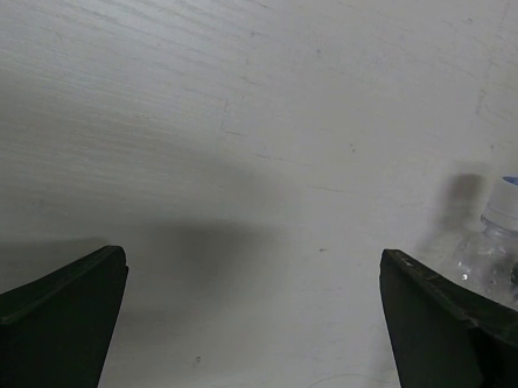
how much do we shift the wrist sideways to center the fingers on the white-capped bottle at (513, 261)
136mm to the right, more or less.
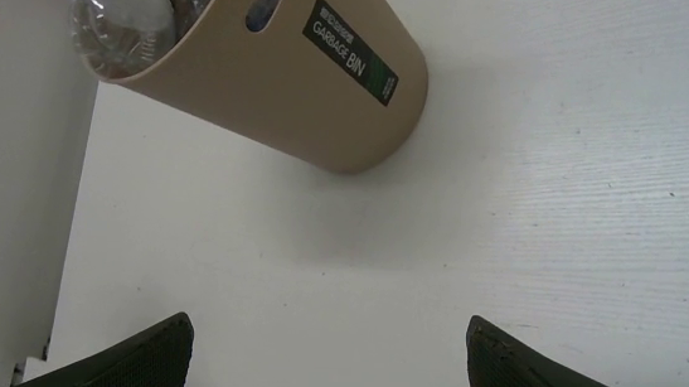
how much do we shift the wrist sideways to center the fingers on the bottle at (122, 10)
130mm to the left, more or less.
